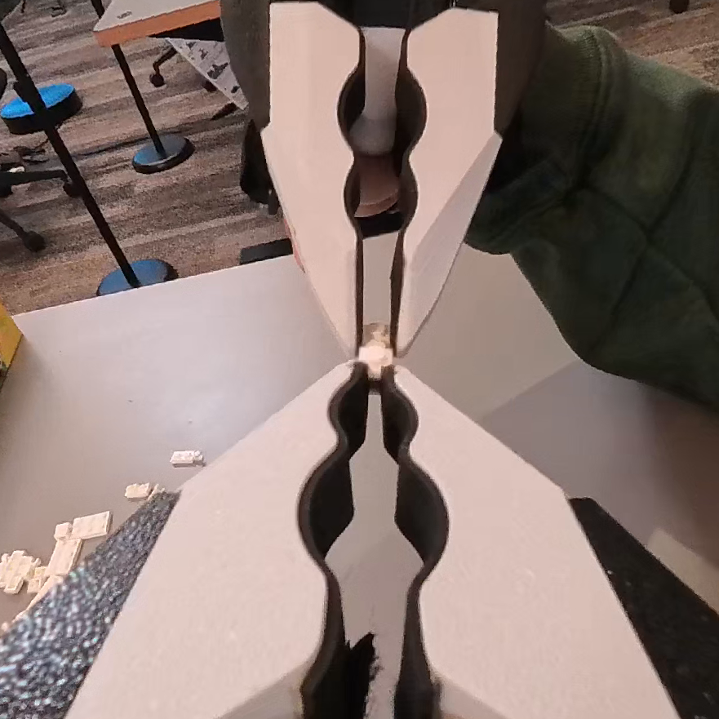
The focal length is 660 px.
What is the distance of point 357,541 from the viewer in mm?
363

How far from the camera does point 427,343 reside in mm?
479

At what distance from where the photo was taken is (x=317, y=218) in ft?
0.562

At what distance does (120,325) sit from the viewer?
584 millimetres

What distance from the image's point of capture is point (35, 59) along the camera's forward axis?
4.336 m

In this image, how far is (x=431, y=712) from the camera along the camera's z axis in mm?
66

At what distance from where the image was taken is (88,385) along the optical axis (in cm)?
52.7

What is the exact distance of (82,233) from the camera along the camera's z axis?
7.771 feet
